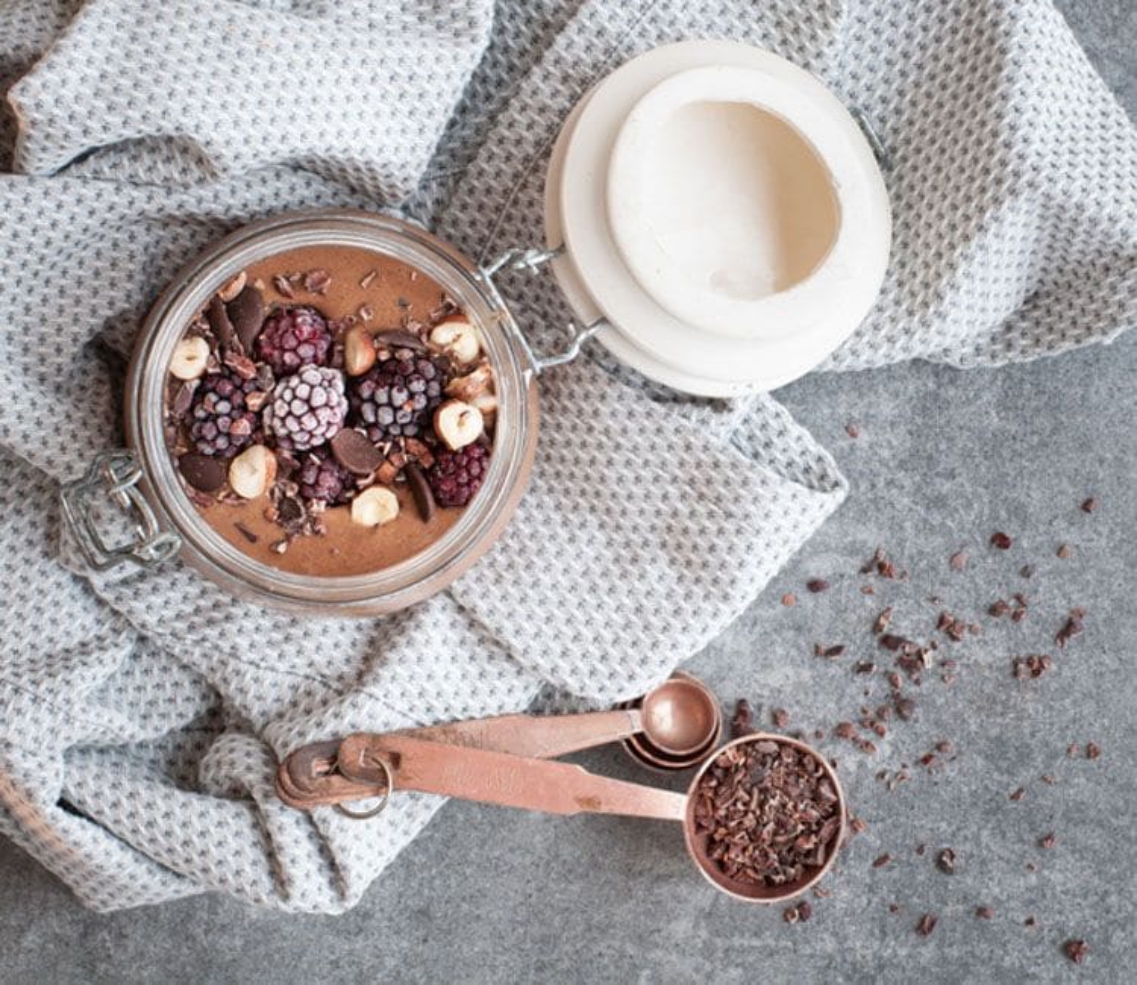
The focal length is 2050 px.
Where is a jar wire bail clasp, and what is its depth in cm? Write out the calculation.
Position in the image: (535, 267)
Edge pixels: (507, 250), (570, 361)
Apparent size = √((570 − 507)² + (361 − 250)²) = 128 px
Real size ≈ 3.1 cm
Depth = focal length × real size ÷ apparent size = 2050 × 3.1 ÷ 128 = 49.6 cm
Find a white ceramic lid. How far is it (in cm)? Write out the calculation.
Position in the image: (716, 217)
Edge pixels: (619, 68), (813, 365)
Apparent size = √((813 − 619)² + (365 − 68)²) = 355 px
Real size ≈ 8.7 cm
Depth = focal length × real size ÷ apparent size = 2050 × 8.7 ÷ 355 = 50.2 cm
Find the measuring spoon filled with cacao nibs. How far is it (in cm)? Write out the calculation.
Position in the image: (719, 814)
Edge pixels: (341, 755), (842, 832)
Apparent size = √((842 − 341)² + (832 − 755)²) = 507 px
Real size ≈ 13.5 cm
Depth = focal length × real size ÷ apparent size = 2050 × 13.5 ÷ 507 = 54.6 cm
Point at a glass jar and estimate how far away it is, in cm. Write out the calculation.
Position in the image: (191, 529)
Edge pixels: (68, 525), (578, 343)
Apparent size = √((578 − 68)² + (525 − 343)²) = 542 px
Real size ≈ 13.2 cm
Depth = focal length × real size ÷ apparent size = 2050 × 13.2 ÷ 542 = 49.9 cm
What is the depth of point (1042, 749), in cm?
57.5
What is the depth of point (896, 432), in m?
0.57
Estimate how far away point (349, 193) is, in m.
0.53
